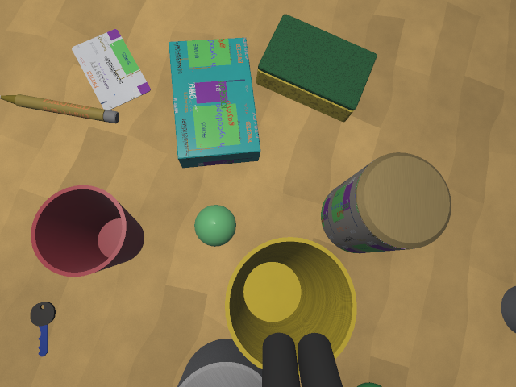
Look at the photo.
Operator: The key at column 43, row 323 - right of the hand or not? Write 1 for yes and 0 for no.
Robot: 0
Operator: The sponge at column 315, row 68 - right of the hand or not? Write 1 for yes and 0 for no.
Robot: 1
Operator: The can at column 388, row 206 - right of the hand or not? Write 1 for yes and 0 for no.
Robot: 1
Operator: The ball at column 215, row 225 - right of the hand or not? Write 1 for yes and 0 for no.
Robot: 0
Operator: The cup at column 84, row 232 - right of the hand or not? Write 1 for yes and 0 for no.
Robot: 0
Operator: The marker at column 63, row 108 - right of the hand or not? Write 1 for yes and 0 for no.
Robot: 0
